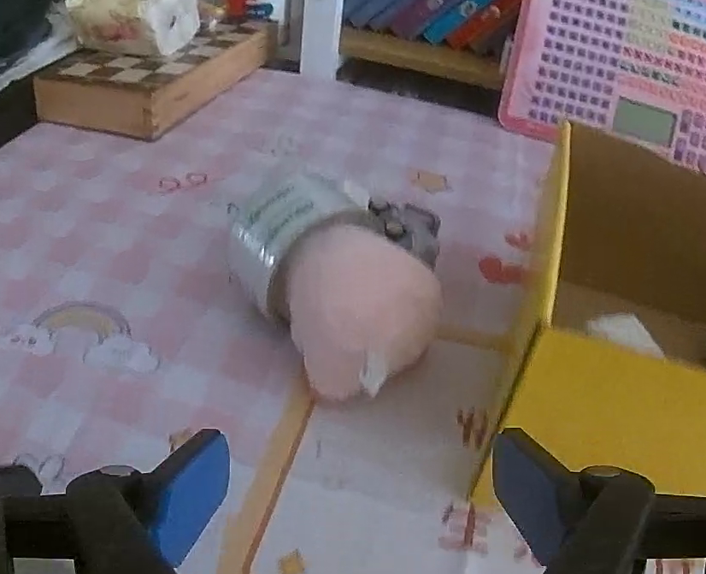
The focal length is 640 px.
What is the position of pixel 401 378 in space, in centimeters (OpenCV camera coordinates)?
(2.7, 5.1, 35.6)

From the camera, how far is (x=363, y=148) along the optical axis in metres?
0.58

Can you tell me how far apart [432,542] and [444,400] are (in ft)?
0.30

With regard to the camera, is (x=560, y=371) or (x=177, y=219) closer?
(x=560, y=371)

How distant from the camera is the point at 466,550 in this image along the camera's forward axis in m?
0.27

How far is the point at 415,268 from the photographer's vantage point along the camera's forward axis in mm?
321

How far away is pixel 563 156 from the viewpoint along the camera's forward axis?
0.34 meters

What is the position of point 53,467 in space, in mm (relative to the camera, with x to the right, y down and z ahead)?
(-147, 88, 279)

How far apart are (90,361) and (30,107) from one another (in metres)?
0.37

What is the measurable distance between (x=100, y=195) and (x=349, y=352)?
278 mm

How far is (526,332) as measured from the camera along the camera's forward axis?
0.25 meters

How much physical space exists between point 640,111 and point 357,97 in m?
0.31

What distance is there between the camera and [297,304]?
322 mm

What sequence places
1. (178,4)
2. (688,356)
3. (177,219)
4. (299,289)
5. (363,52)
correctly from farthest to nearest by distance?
1. (363,52)
2. (178,4)
3. (177,219)
4. (688,356)
5. (299,289)

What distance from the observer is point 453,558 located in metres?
0.27

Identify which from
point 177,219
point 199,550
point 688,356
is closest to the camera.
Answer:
point 199,550

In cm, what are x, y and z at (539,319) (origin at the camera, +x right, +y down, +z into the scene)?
(6.7, 1.2, 22.1)

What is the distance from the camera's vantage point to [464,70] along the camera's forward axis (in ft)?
2.26

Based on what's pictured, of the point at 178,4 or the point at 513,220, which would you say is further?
the point at 178,4

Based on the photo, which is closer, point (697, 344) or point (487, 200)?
point (697, 344)

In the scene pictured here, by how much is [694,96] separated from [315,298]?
527 mm

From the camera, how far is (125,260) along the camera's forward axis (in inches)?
16.23

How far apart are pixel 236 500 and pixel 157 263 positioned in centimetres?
18.9
